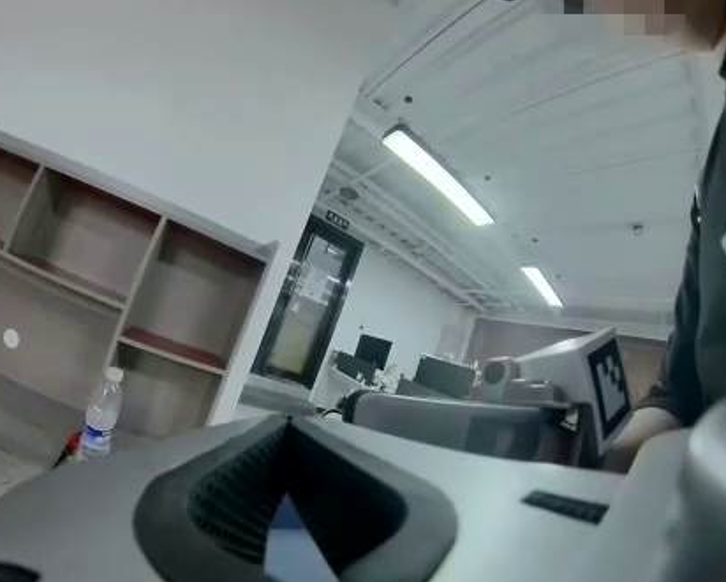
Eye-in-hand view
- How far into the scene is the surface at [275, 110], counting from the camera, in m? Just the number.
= 0.666
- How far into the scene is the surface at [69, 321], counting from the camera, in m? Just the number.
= 0.366
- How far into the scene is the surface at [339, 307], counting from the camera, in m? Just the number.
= 3.715
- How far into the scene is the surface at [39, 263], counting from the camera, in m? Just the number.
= 0.285
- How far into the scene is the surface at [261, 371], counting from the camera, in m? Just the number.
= 3.147
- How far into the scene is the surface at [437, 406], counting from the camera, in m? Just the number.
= 0.131
